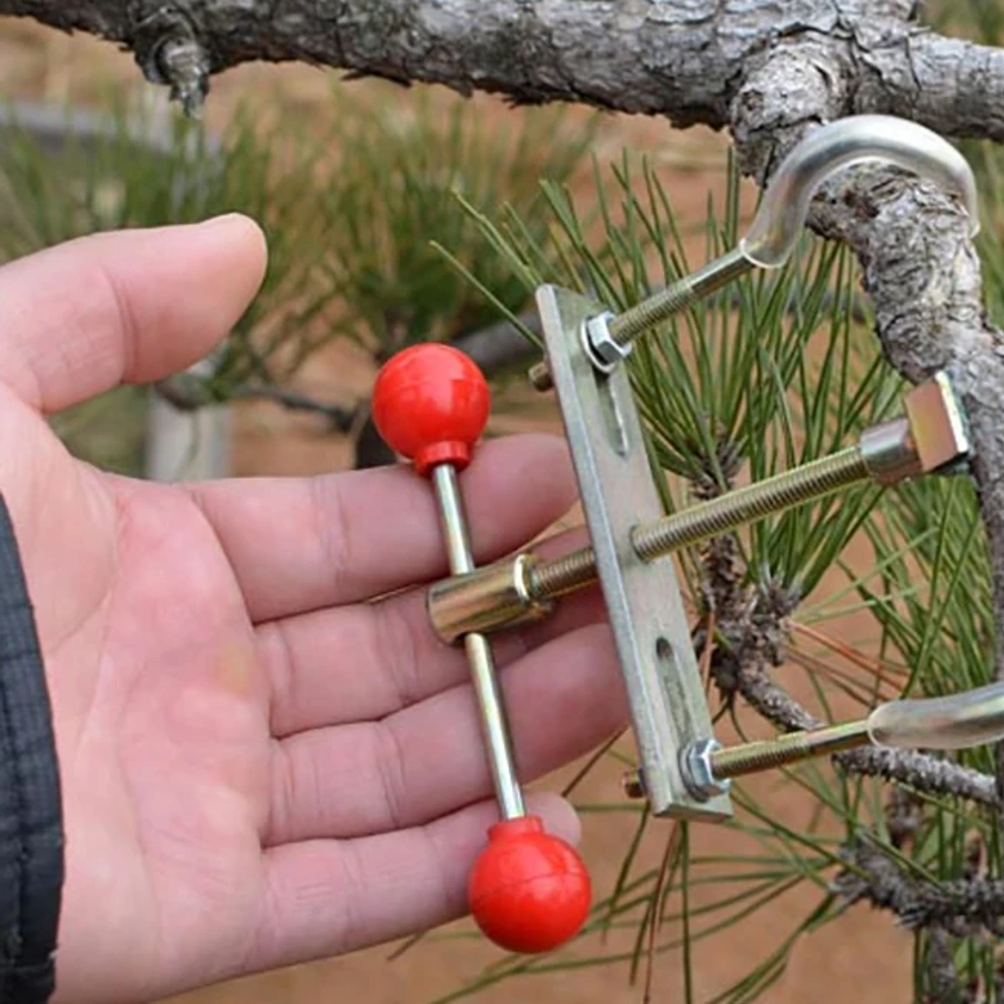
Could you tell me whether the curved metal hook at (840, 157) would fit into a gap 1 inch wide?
No.
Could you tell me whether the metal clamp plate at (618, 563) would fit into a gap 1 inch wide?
Yes.
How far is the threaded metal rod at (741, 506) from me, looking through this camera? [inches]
Approx. 19.5 inches.
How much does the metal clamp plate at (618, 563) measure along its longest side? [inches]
Approx. 4.0 inches.
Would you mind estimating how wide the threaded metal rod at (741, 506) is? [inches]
Approx. 0.2 inches.
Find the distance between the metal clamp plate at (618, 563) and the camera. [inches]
Approx. 20.7 inches.
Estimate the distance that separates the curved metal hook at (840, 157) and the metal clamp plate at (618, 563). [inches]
Approx. 3.8 inches.
